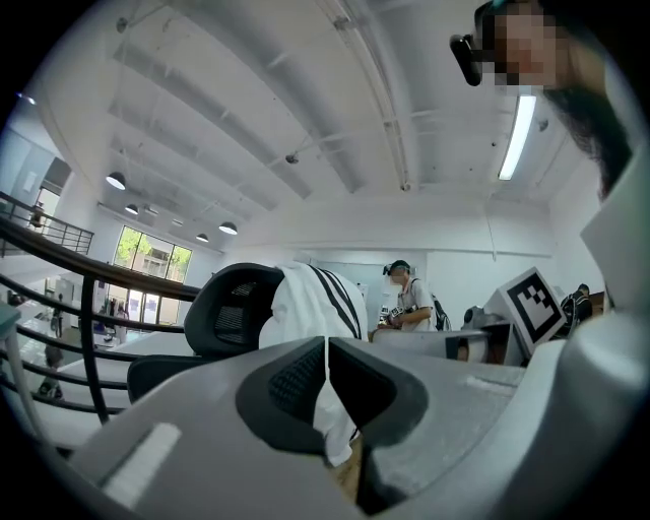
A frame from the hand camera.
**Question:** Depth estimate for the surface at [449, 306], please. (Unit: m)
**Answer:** 2.02 metres

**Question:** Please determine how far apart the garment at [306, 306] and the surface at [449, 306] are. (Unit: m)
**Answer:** 2.80 metres

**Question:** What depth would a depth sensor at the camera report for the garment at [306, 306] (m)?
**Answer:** 0.19 metres

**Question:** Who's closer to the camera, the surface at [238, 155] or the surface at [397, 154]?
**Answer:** the surface at [397, 154]

